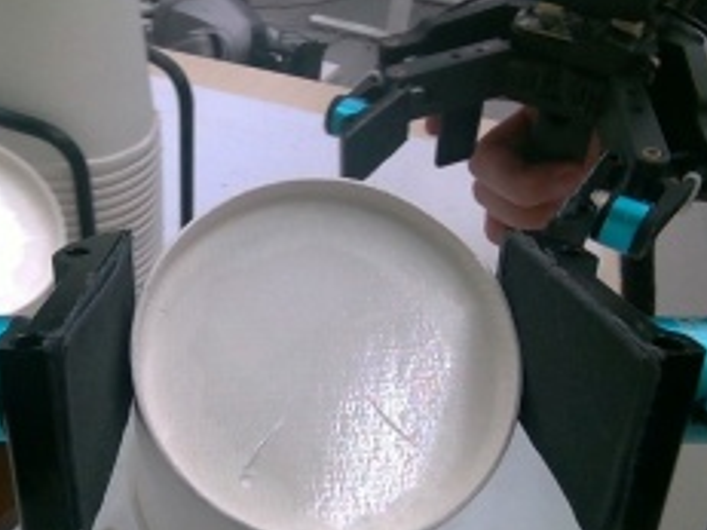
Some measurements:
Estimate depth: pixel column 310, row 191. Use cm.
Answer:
10.8 cm or so.
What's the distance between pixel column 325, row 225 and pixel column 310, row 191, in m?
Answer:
Estimated: 0.006 m.
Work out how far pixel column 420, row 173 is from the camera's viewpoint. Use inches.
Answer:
I'd estimate 20.2 in.
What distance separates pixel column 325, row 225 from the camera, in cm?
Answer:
Approximately 10.9 cm.
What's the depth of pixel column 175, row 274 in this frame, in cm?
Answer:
Somewhere near 9.7 cm.
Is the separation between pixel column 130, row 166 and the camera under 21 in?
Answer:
Yes
